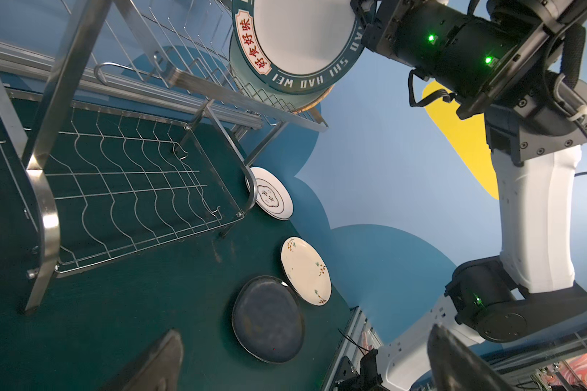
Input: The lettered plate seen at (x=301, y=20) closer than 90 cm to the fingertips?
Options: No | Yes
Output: Yes
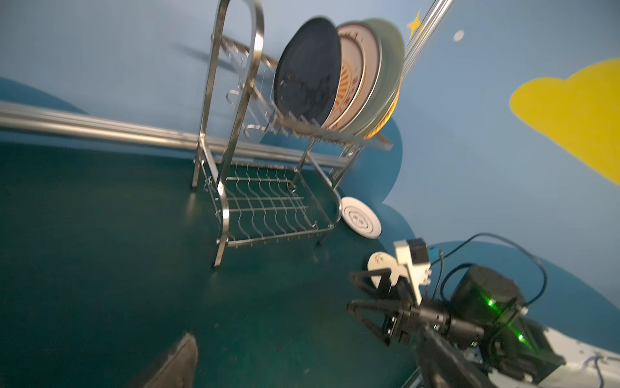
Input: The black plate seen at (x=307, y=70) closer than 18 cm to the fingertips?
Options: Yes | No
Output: No
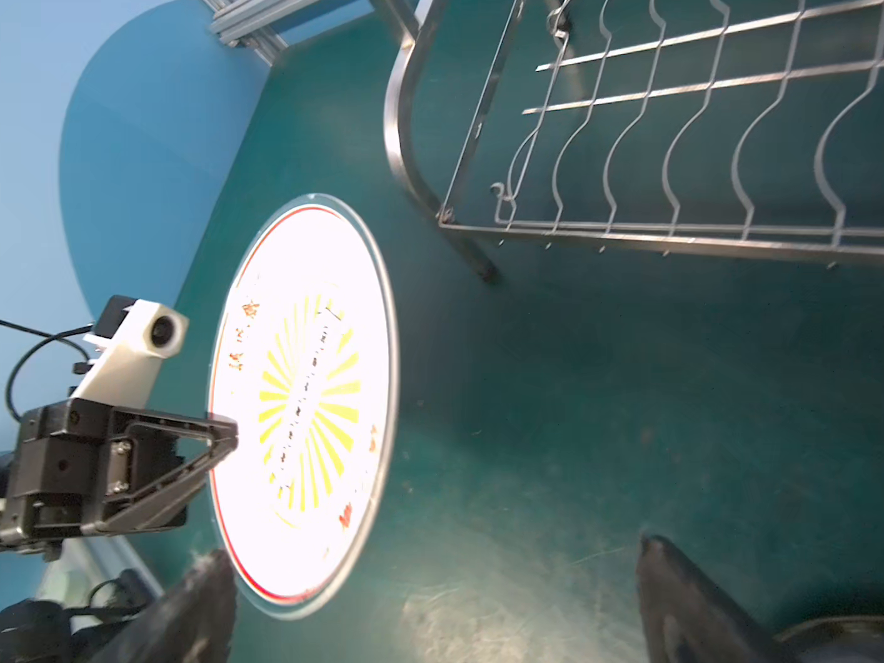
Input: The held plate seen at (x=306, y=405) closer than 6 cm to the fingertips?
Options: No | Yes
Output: No
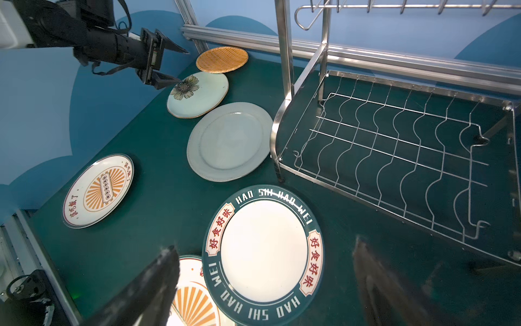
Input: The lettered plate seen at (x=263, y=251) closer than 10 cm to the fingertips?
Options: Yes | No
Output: No
